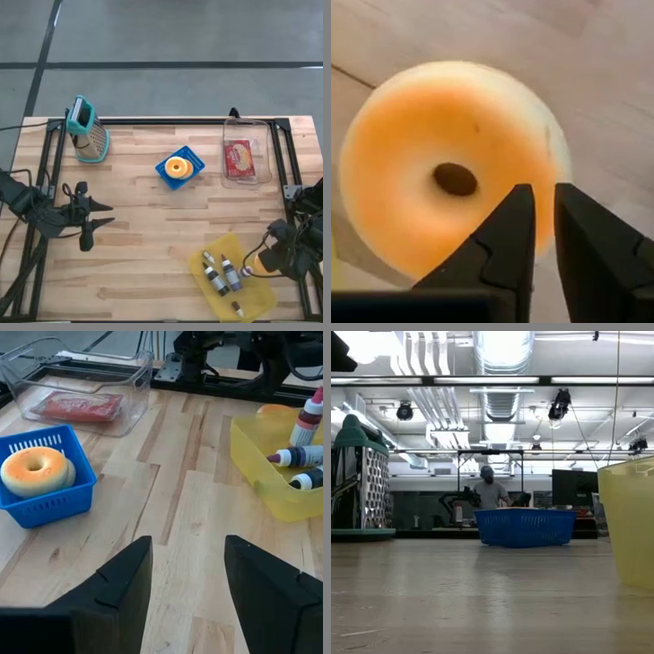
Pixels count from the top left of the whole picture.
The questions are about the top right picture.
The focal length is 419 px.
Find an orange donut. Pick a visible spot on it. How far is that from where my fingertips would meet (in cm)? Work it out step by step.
Where the fingertips would meet: at (553, 208), depth ≈ 10.9 cm
Orange donut: at (439, 169), depth ≈ 15.0 cm
Forward = object depth - fingertip depth = 15.0 - 10.9 = 4.1 cm
Right of the fingertips ≈ -3.7 cm
Down from the fingertips ≈ -0.7 cm
Straight-line distance = √(forward² + right² + down²) = √(4.1² + (-3.7)² + (-0.7)²) = 5.6 cm
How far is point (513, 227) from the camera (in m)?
0.079
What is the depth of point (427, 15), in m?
0.148
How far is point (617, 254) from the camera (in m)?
0.068
